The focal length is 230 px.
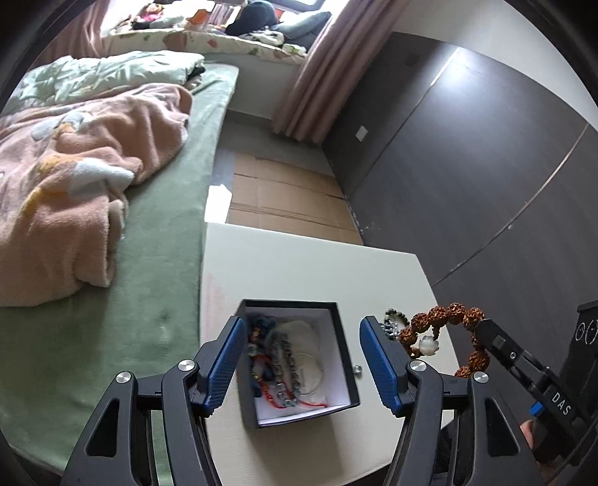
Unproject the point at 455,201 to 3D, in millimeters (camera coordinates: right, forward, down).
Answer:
(581, 708, -221)

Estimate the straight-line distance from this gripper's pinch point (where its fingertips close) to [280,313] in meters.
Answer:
0.107

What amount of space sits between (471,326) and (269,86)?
172.3 cm

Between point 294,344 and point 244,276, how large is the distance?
106 mm

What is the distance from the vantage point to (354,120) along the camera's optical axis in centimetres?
133.3

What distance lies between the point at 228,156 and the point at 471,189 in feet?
3.941

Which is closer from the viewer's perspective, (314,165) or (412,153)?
(412,153)

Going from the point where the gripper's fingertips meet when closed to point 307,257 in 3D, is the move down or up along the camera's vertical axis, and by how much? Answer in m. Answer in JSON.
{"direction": "up", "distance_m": 0.039}

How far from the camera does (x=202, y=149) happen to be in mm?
409

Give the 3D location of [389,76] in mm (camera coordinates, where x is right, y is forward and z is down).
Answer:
(542, 998, -1121)

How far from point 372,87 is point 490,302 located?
1.410 metres

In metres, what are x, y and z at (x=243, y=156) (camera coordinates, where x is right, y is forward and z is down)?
(-0.333, 1.221, -0.602)

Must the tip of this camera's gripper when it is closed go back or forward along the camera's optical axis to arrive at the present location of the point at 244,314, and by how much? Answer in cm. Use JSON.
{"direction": "forward", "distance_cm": 7.8}

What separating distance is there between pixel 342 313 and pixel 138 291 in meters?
0.265

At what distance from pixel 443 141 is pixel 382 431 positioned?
1.009 m

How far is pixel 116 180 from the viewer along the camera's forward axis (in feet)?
0.702

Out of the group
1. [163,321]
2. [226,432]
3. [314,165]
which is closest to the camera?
[226,432]

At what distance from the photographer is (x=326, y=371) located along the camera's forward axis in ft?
0.763

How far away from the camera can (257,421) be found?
14.4cm

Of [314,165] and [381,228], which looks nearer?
[381,228]

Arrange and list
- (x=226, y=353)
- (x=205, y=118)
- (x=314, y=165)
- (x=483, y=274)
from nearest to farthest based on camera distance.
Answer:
(x=226, y=353) < (x=205, y=118) < (x=483, y=274) < (x=314, y=165)

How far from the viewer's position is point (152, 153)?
11.45 inches

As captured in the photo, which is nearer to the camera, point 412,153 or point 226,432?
point 226,432

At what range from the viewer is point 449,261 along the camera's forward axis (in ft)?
2.368

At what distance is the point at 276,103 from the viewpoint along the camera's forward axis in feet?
4.558

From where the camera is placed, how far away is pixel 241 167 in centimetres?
115.4

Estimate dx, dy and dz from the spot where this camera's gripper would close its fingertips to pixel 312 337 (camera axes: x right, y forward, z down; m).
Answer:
(0.013, 0.122, 0.053)
